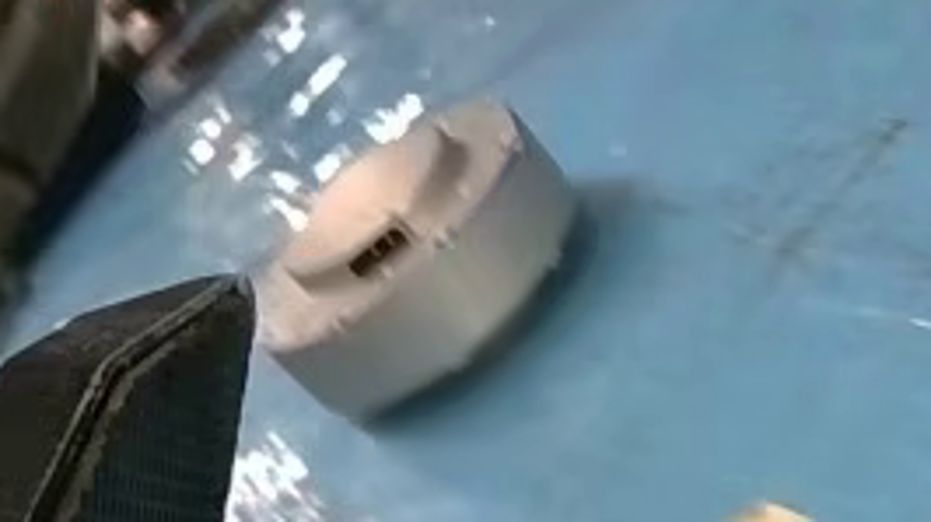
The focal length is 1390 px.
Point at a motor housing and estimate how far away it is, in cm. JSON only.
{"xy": [421, 250], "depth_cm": 36.8}
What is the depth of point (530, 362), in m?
0.37
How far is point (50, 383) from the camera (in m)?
0.08
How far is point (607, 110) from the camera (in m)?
0.46
